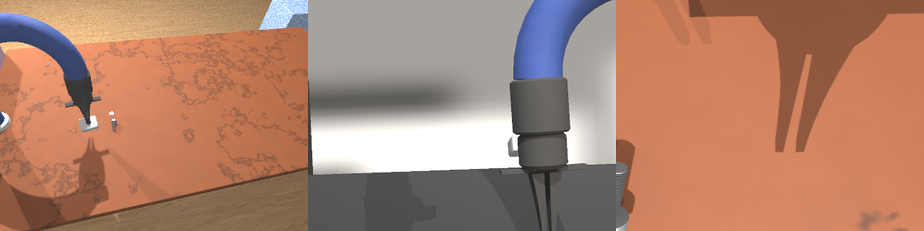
Q1. In terms of distance from the camera, by what margin does pixel (882, 194) exceed pixel (773, 25) (meters)? Round it. Just the number.
A1. 0.03

Q2. Check whether the distance from the camera to pixel (828, 229) is below 0.3 m. True or false?
A2. True

Q3. What is the distance between pixel (836, 189) and pixel (792, 138), measured point to point (meters)? Round it. Just the number.
A3. 0.04

Q4. i need the depth for pixel (792, 138)
Use meters. Round it. Just the number.
A4. 0.19

Q5. closer to camera: pixel (836, 189) or pixel (860, 17)?
A5. pixel (860, 17)

Q6. How far is pixel (698, 91) from where the picture was taken (meters)? Round it. Just the number.
A6. 0.18

